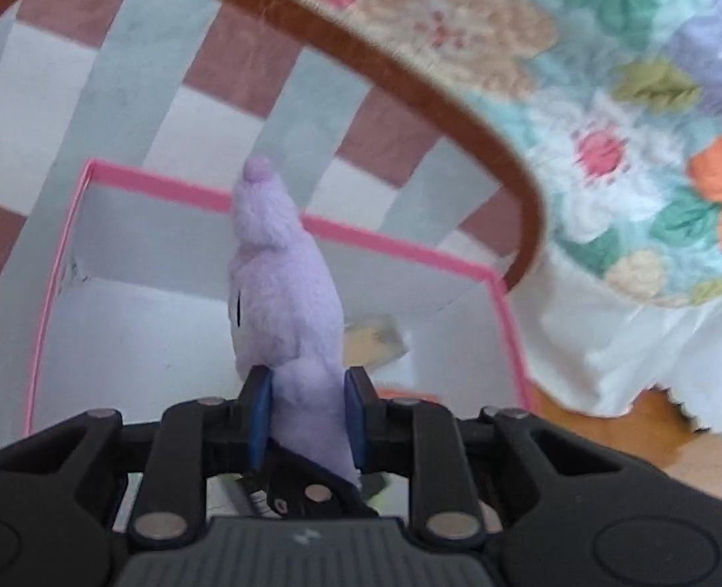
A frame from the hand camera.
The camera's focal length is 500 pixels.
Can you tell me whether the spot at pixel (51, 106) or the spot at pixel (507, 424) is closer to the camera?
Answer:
Depth-wise, of the spot at pixel (51, 106) and the spot at pixel (507, 424), the nearer is the spot at pixel (507, 424).
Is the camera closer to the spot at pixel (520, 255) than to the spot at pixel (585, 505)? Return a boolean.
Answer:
False
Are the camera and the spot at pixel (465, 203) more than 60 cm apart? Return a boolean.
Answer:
False
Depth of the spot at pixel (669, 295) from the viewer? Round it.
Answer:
In camera coordinates, the spot at pixel (669, 295) has a depth of 42 cm.
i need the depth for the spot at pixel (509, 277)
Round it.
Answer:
The distance between the lens and the spot at pixel (509, 277) is 47 cm.
